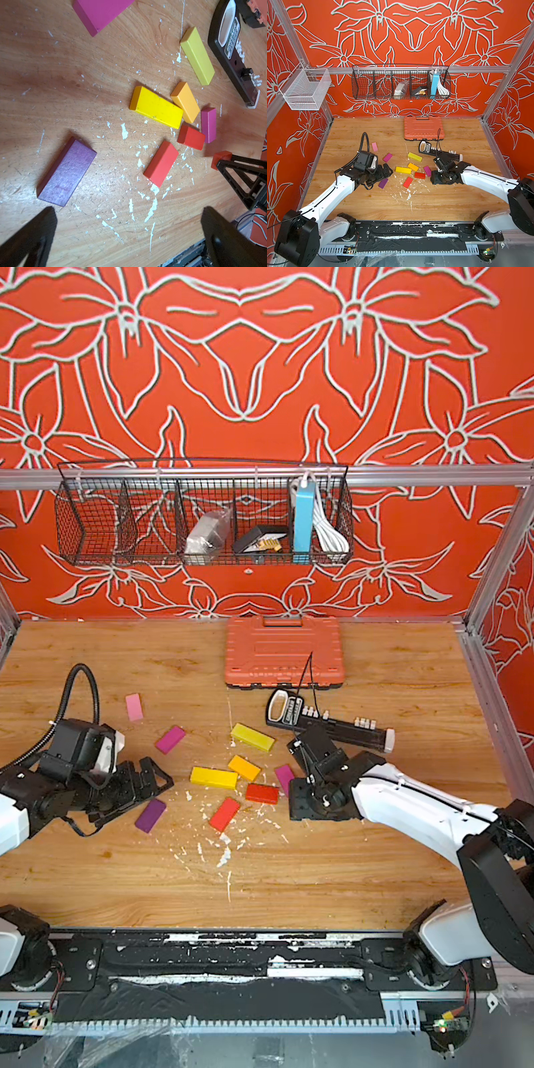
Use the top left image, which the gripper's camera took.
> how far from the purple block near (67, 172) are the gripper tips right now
Approx. 3.0 inches.
